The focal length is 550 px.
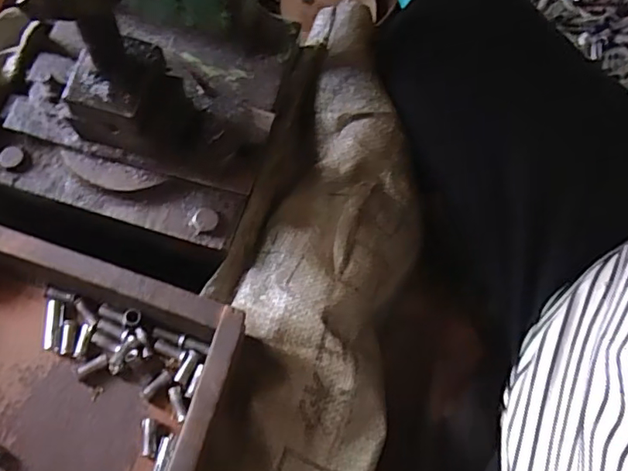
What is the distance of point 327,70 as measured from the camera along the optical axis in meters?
0.490

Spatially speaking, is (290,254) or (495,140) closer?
(290,254)

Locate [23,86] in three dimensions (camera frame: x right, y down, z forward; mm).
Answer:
(-241, -124, 427)

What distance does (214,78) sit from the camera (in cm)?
46.1

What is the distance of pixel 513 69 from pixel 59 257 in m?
0.413

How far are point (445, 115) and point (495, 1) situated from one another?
0.103 m

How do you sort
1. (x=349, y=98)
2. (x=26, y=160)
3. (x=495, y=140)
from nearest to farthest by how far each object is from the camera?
1. (x=26, y=160)
2. (x=349, y=98)
3. (x=495, y=140)

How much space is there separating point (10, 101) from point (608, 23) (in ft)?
2.286

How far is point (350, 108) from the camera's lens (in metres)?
0.484

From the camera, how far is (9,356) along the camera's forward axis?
389mm

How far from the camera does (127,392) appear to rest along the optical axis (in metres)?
0.393

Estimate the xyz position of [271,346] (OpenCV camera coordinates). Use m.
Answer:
(-0.034, 0.084, 0.419)

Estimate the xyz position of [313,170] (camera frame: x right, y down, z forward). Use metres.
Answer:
(-0.003, -0.057, 0.481)

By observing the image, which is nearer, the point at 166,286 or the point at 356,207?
the point at 166,286

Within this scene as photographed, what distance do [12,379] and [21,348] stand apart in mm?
22

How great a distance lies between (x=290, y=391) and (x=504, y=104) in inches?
12.74

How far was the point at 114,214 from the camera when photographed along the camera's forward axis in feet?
1.369

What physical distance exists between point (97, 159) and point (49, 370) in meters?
0.164

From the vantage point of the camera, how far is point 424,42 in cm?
49.8

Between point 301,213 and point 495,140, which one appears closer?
point 301,213

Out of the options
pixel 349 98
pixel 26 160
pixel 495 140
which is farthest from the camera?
pixel 495 140

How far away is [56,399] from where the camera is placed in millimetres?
385

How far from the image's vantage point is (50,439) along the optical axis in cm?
37.4
